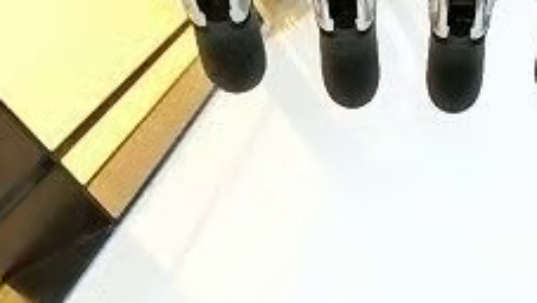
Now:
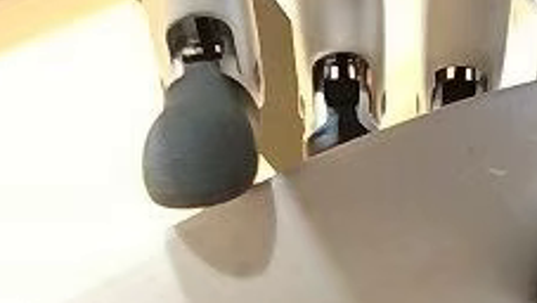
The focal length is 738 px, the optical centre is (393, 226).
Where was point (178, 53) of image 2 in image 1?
moved
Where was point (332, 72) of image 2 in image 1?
moved
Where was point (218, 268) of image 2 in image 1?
moved
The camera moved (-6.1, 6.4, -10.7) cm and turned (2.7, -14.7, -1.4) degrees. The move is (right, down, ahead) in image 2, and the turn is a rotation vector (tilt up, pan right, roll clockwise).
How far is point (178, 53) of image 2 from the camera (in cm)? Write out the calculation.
Same point in image 1: it moved, so can't triangulate
Depth: about 13.2 cm
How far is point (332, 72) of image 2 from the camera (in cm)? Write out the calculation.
Same point in image 1: it moved, so can't triangulate
Depth: about 16.5 cm
